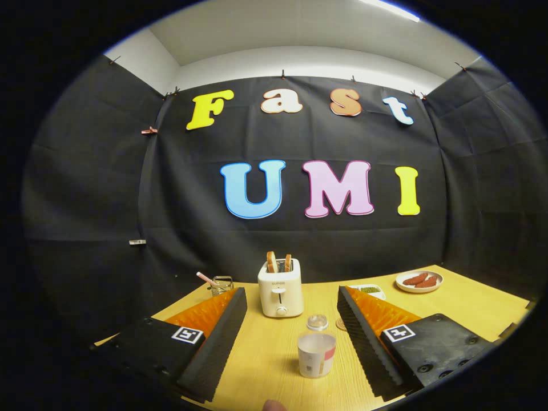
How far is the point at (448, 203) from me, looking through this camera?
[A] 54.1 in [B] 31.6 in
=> [B]
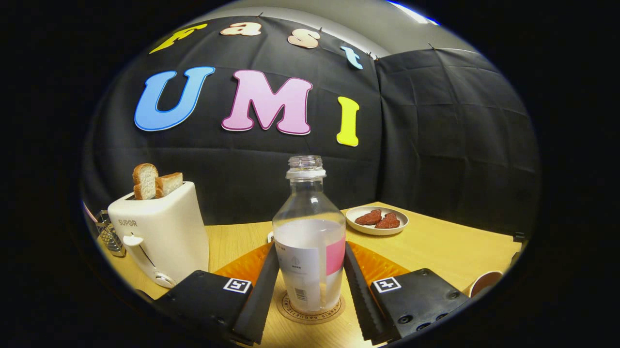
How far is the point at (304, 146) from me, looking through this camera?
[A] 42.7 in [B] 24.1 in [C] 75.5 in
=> [B]
